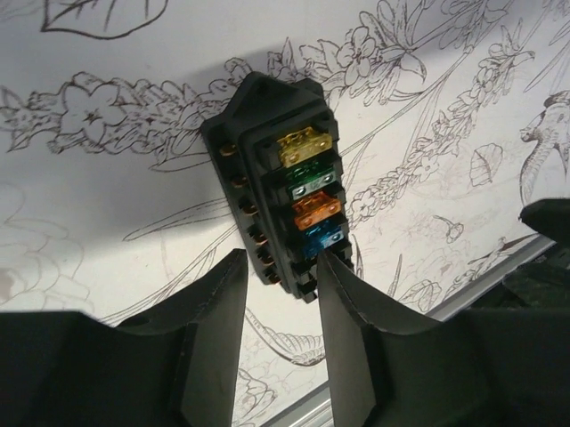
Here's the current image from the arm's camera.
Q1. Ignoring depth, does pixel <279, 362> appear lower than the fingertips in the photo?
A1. Yes.

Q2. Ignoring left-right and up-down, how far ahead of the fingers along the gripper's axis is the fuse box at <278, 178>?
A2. Around 1.1 centimetres forward.

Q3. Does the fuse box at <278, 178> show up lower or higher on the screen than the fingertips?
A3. The fuse box at <278, 178> is higher in the picture.

